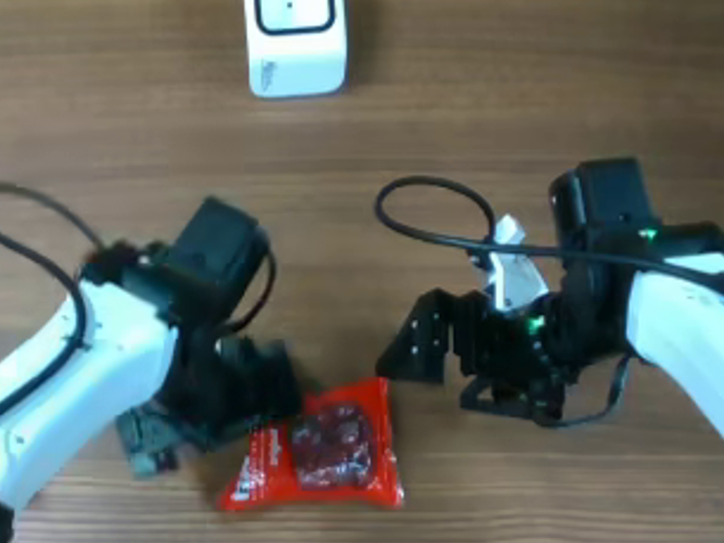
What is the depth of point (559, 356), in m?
0.75
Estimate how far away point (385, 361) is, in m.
0.83
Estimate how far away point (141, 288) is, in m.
0.61
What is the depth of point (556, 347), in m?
0.75
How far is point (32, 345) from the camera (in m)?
0.55
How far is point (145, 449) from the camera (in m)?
0.78
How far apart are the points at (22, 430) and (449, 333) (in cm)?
38.2
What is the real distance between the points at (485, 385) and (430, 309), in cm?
13.1
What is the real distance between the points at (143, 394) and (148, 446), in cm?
18.0
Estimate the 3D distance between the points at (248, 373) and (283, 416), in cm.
4.0
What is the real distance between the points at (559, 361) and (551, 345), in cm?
1.4
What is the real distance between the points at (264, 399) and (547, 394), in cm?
21.2
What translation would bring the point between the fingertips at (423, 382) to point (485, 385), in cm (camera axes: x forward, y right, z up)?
1.2, 5.2, -0.2
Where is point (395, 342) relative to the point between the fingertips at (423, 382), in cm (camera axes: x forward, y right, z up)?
-4.5, -2.9, 3.1
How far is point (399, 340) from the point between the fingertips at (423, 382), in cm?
6.5
